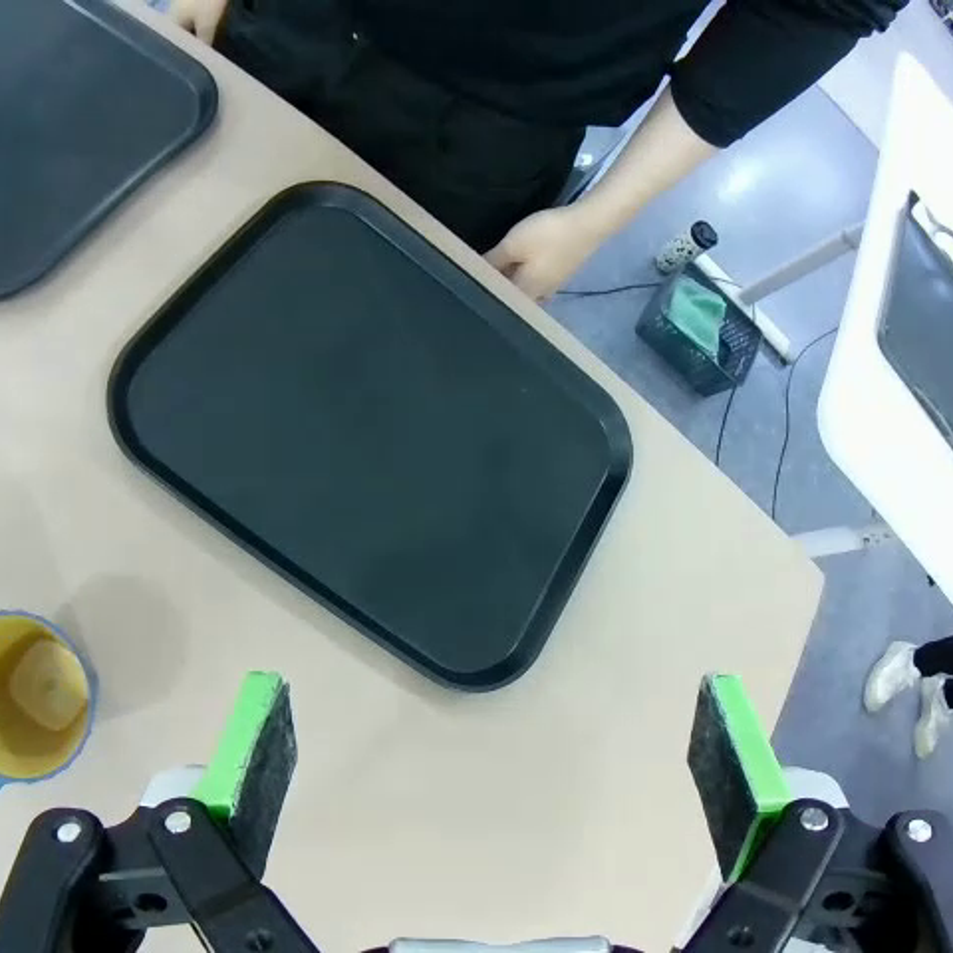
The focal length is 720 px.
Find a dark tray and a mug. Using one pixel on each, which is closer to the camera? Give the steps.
Dark tray: at (332, 392), depth ≈ 48.1 cm
Mug: at (18, 683), depth ≈ 34.7 cm
Depths: 34.7 < 48.1
Closer to the camera: mug
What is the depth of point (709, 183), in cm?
208.9
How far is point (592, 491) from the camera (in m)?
0.56
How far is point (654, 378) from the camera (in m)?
1.80
